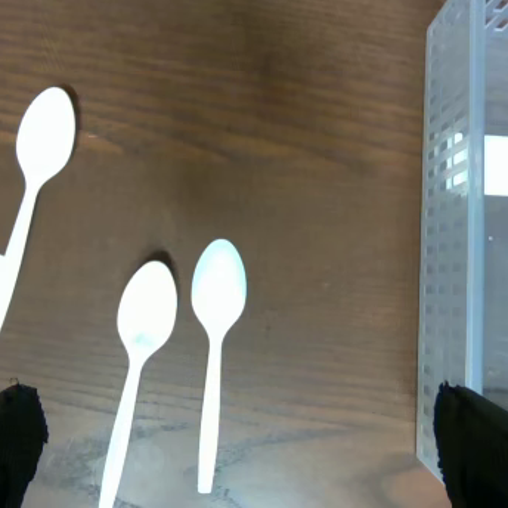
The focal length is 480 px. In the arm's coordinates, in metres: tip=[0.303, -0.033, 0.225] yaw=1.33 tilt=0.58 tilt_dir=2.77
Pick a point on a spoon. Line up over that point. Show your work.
Spoon: at (219, 287)
Where the gripper would land: (200, 334)
Gap right in the picture ≈ 0.012 m
Gap up in the picture ≈ 0.032 m
Picture right, in the arm's axes = (cos(yaw), sin(yaw)) = (cos(1.33), sin(1.33)) = (0.238, 0.971)
Picture up, in the arm's axes = (-sin(yaw), cos(yaw)) = (-0.971, 0.238)
Move = gap right × picture right + gap up × picture up = 0.012 × (0.238, 0.971) + 0.032 × (-0.971, 0.238) = (-0.028, 0.019) m
New position = tip + move = (0.303, -0.033) + (-0.028, 0.019) = (0.275, -0.014) m
Distance to move = √((-0.028)² + 0.019²) = 0.034 m
Lined up before the move (within 0.02 m)? 0.034 ≥ 0.02, so no
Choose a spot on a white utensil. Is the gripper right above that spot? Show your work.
White utensil: at (149, 296)
Where the gripper would land: (200, 334)
Gap right in the picture ≈ -0.034 m
Gap up in the picture ≈ 0.026 m
Picture right, in the arm's axes = (cos(yaw), sin(yaw)) = (cos(1.33), sin(1.33)) = (0.238, 0.971)
Picture up, in the arm's axes = (-sin(yaw), cos(yaw)) = (-0.971, 0.238)
Move = gap right × picture right + gap up × picture up = -0.034 × (0.238, 0.971) + 0.026 × (-0.971, 0.238) = (-0.033, -0.027) m
New position = tip + move = (0.303, -0.033) + (-0.033, -0.027) = (0.270, -0.060) m
Distance to move = √((-0.033)² + (-0.027)²) = 0.043 m
Lined up (within 0.02 m)? 0.043 ≥ 0.02, so no
